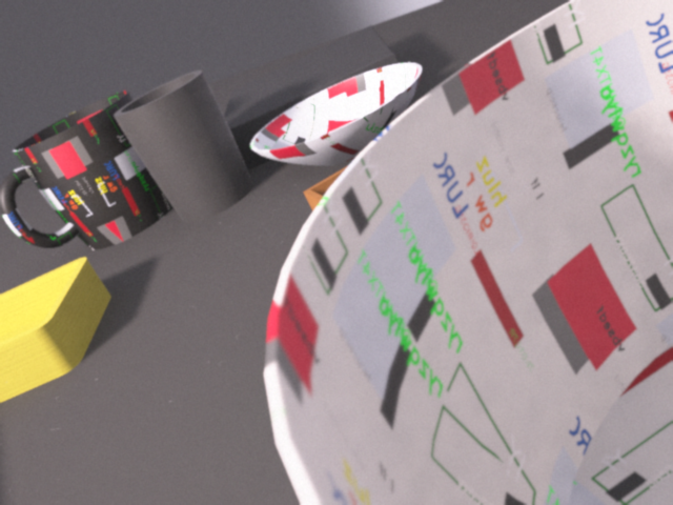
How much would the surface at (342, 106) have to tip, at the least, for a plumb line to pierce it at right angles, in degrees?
40 degrees.

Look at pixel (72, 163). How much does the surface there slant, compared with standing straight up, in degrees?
1 degree.

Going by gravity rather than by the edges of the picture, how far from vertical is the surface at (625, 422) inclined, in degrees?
90 degrees.

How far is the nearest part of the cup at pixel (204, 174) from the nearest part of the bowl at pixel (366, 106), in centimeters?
1.2 cm.

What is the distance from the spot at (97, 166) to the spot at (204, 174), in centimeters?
7.7 cm.

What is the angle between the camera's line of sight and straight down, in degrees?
68 degrees.

